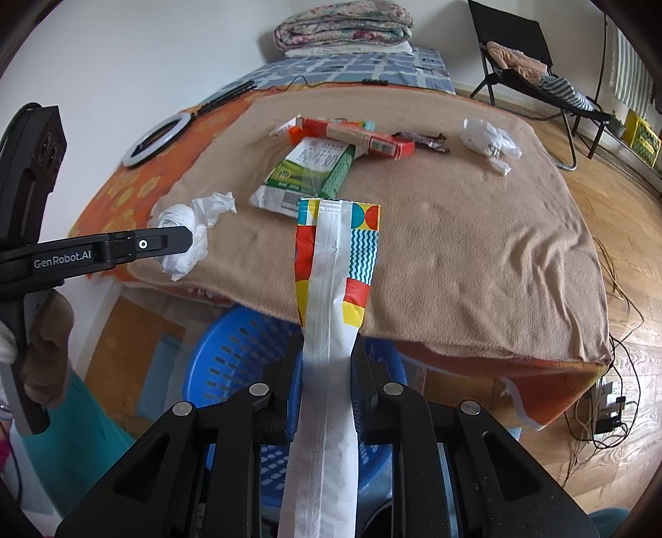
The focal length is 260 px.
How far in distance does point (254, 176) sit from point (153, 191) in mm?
247

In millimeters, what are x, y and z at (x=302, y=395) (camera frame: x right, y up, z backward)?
(-10, -50, -97)

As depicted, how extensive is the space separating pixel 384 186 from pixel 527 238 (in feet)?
0.588

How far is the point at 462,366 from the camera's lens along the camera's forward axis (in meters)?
0.226

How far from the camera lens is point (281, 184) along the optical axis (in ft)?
0.844

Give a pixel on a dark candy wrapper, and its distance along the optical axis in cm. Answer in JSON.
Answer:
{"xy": [422, 141], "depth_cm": 29.5}

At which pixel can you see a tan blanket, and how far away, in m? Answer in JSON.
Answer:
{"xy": [455, 248], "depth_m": 0.225}

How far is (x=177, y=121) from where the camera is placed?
56.9 centimetres

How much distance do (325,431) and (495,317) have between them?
0.595ft

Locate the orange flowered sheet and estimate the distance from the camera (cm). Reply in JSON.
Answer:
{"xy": [124, 190], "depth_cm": 44.1}

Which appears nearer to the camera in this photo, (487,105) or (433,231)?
(433,231)

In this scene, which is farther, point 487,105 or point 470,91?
point 470,91

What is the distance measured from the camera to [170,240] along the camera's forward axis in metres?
0.134

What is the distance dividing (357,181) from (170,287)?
0.853ft

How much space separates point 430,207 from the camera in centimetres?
25.2

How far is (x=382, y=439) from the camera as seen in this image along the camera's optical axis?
66mm

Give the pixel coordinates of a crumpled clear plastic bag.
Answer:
[488,145]

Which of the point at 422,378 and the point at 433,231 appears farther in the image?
the point at 422,378

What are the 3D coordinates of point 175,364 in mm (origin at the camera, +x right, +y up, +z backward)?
(-360, -215, -508)

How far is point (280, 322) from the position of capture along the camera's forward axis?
0.340 meters

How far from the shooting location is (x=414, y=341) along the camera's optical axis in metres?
0.190

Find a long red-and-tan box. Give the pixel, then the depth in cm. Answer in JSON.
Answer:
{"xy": [364, 141], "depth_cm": 26.2}
